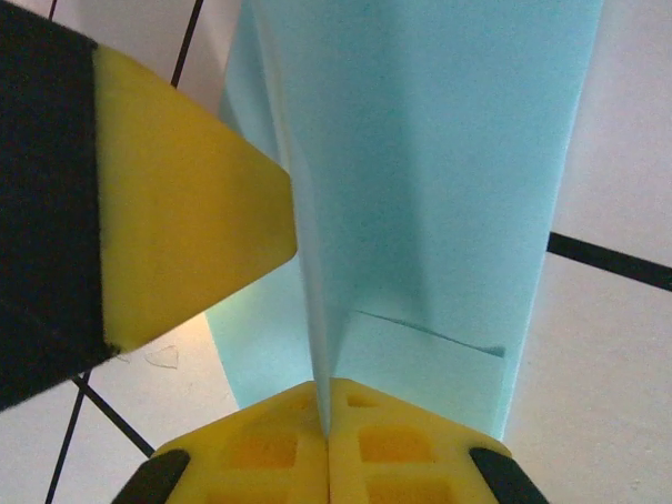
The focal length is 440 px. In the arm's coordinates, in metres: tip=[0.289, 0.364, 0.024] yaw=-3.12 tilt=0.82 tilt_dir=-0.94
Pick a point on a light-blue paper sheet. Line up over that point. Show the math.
Light-blue paper sheet: pixel (421, 90)
Going straight down, the gripper lands at: (352, 395)
Error right in the image ≈ 0.023 m
Error up in the image ≈ 0.069 m
Image right, in the arm's axes = (cos(yaw), sin(yaw)) = (cos(-3.12), sin(-3.12)) = (-1.000, -0.022)
Image up, in the arm's axes = (-sin(yaw), cos(yaw)) = (0.022, -1.000)
Move = error right × image right + error up × image up = 0.023 × (-1.000, -0.022) + 0.069 × (0.022, -1.000) = (-0.021, -0.070) m
Target = tip + move = (0.289, 0.364) + (-0.021, -0.070) = (0.268, 0.294) m
Distance to move = √((-0.021)² + (-0.070)²) = 0.073 m
Lined up already (within 0.02 m)? 0.073 ≥ 0.02, so no
